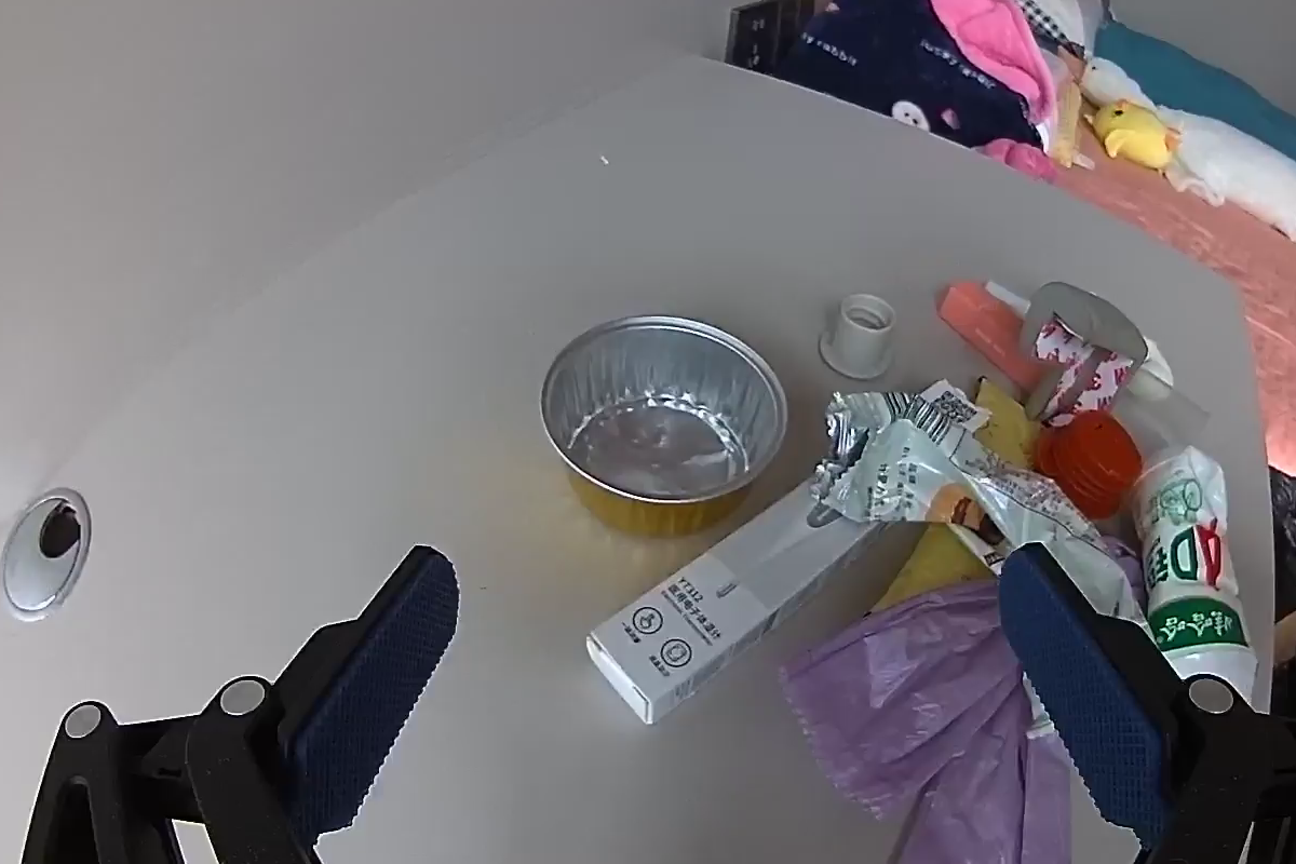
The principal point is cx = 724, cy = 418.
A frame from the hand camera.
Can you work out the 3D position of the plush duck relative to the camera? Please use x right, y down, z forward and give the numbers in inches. (35.0, -22.4, 48.4)
